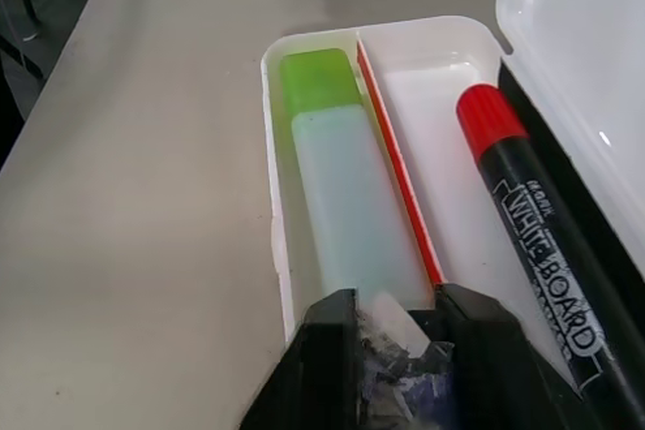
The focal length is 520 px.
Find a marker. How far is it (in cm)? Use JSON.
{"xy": [616, 374], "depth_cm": 10.8}
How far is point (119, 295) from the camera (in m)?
0.16
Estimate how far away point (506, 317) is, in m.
0.08
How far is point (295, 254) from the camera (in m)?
0.15
